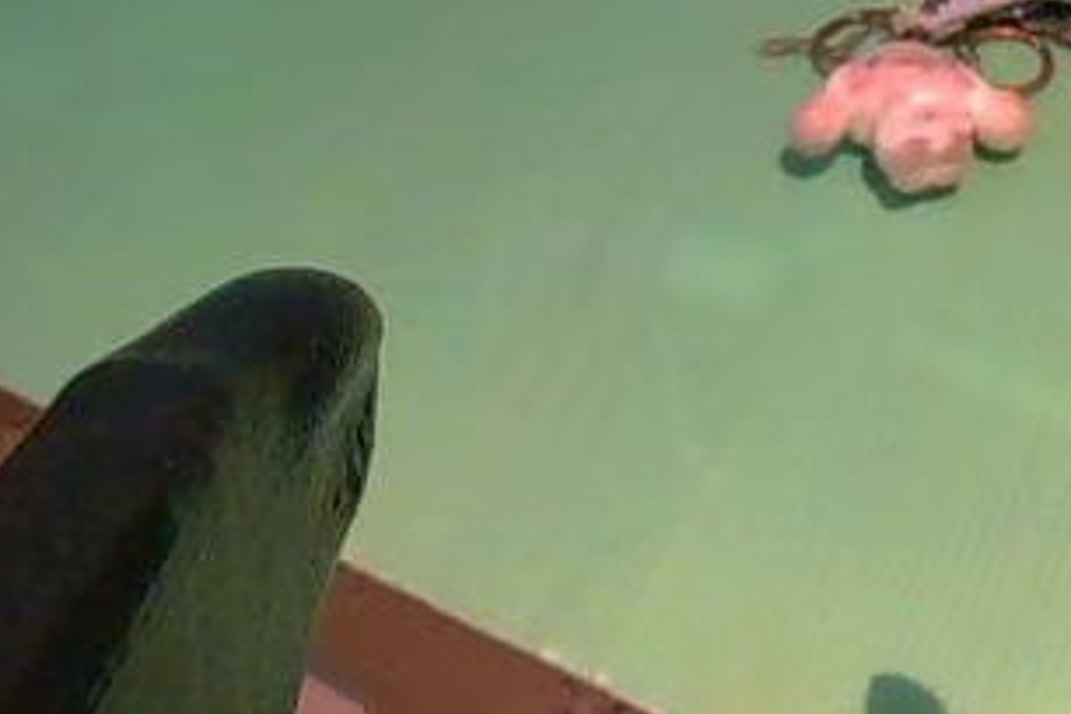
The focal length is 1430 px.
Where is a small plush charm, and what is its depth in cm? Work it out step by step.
Pixel: (915, 103)
Endpoints: (825, 84), (1001, 153)
Span in pixels = √((1001 − 825)² + (153 − 84)²) = 189 px
Real span ≈ 4.3 cm
Depth = focal length × real span / span in pixels = 1430 × 4.3 / 189 = 32.5 cm
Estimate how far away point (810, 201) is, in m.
0.33
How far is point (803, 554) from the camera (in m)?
0.27
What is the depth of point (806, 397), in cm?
29.4
